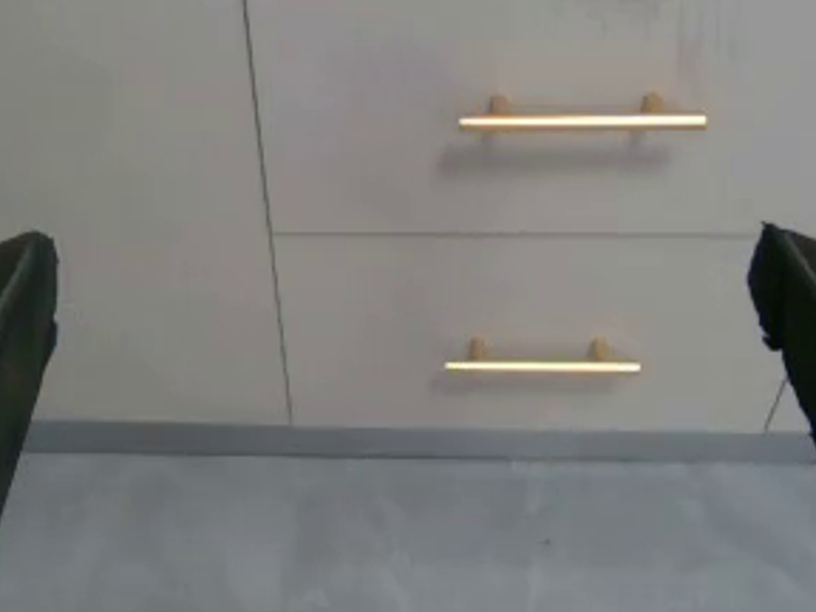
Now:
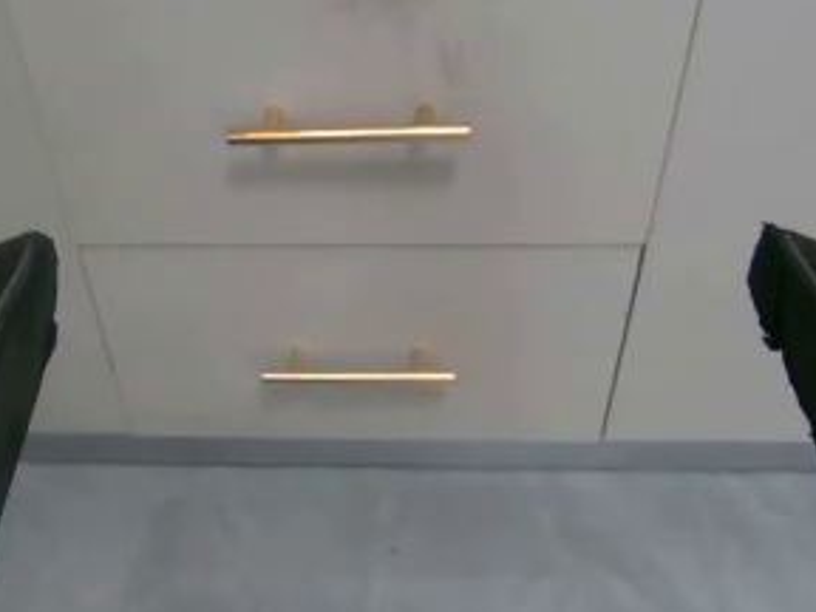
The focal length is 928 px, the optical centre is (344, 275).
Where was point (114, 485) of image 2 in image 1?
[261, 478]
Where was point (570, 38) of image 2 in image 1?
[811, 28]
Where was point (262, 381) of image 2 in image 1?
[443, 370]
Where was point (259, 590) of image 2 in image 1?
[420, 582]
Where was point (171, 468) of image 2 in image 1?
[316, 461]
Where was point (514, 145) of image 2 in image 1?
[734, 136]
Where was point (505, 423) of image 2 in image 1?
[673, 415]
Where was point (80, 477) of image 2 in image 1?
[225, 469]
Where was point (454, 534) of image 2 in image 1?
[610, 526]
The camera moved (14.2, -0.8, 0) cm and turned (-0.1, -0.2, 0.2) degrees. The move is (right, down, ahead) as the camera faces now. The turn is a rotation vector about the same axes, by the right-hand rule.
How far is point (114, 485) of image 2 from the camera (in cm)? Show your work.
Same point in image 1: (261, 478)
Lens distortion: small
Without the rotation = (261, 478) rotated by (0.1, 0.2, -0.2) degrees = (265, 477)
Parallax in x = 265 - 114 = 151 px
Pixels from centre = 265 - 344 = -79 px
Depth = (focal length × move right - pixels from centre × move ahead) / parallax = (928 × 14.2 - (-79) × 0) / 151 = (13177.6 - 0) / 151 = 13177.6 / 151 = 87.3 cm
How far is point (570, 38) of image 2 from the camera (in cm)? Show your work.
Same point in image 1: (811, 28)
Lens distortion: small
Without the rotation = (811, 28) rotated by (0.1, 0.2, -0.2) degrees = (814, 24)
Parallax in x = 814 - 570 = 244 px
Pixels from centre = 814 - 344 = 470 px
Depth = (focal length × move right - pixels from centre × move ahead) / parallax = (928 × 14.2 - 470 × 0) / 244 = (13177.6 - 0) / 244 = 13177.6 / 244 = 54.0 cm
